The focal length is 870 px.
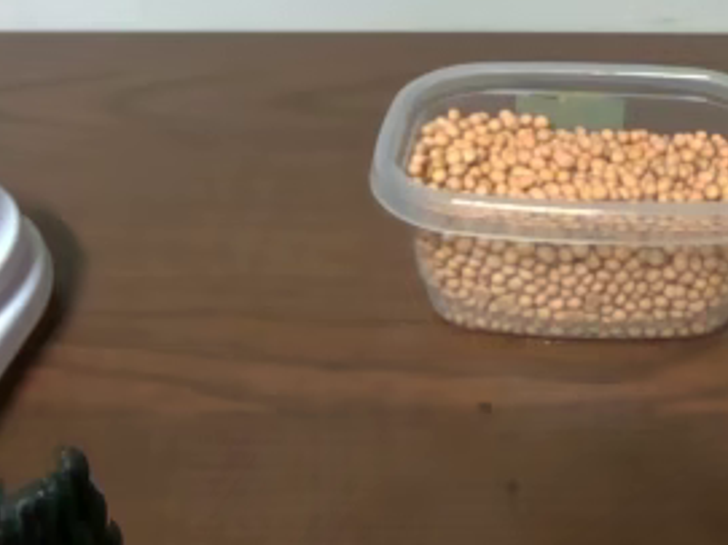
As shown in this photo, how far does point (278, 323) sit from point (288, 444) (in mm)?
66

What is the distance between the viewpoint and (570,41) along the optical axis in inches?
22.53

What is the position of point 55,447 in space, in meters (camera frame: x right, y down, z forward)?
(-0.104, 0.060, 0.328)

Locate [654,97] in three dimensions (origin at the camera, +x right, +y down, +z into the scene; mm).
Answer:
(126, -76, 362)

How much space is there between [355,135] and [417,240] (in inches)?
6.99

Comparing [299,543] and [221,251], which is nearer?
[299,543]

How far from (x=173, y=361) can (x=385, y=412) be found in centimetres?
8.9

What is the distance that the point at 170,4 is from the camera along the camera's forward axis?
0.615 metres

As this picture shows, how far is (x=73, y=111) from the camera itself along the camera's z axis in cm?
54.2

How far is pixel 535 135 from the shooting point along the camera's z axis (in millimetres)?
358

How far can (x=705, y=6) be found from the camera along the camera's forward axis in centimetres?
55.7

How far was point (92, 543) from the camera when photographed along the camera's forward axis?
3.97 inches

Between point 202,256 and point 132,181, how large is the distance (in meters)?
0.084

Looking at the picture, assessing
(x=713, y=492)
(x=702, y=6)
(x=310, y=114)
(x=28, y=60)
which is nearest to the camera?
(x=713, y=492)

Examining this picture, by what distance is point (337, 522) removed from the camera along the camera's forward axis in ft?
0.942

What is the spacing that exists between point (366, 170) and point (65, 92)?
0.708 feet

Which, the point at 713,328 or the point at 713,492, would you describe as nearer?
the point at 713,492

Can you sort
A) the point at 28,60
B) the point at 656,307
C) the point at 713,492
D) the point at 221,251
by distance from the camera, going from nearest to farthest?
the point at 713,492 → the point at 656,307 → the point at 221,251 → the point at 28,60

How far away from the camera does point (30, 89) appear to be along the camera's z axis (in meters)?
0.567

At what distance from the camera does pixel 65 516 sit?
0.097 m

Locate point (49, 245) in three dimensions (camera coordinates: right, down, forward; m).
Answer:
(-0.140, -0.013, 0.430)

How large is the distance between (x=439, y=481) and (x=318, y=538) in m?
0.042

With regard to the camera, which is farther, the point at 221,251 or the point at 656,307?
the point at 221,251
